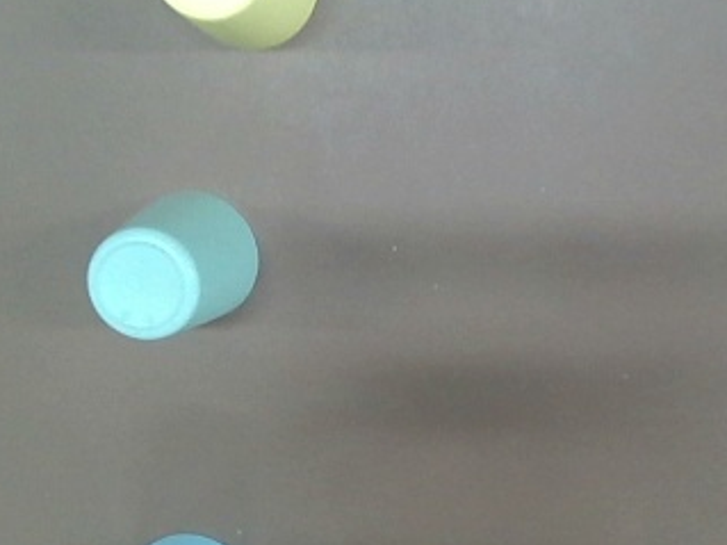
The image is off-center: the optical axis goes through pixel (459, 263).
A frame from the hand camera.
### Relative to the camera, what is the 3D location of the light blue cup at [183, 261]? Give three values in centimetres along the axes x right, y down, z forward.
[-13.3, -0.1, 42.6]

